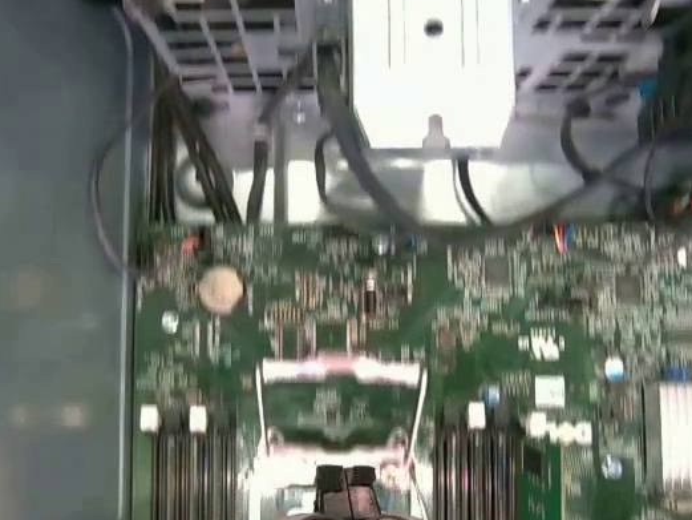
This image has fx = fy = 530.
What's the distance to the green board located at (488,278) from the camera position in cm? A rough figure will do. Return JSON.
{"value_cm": 24}
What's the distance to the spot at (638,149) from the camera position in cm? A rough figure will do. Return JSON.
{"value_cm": 22}
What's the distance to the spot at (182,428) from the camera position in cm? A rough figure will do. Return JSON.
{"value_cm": 21}
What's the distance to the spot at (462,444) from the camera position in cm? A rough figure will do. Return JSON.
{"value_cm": 23}
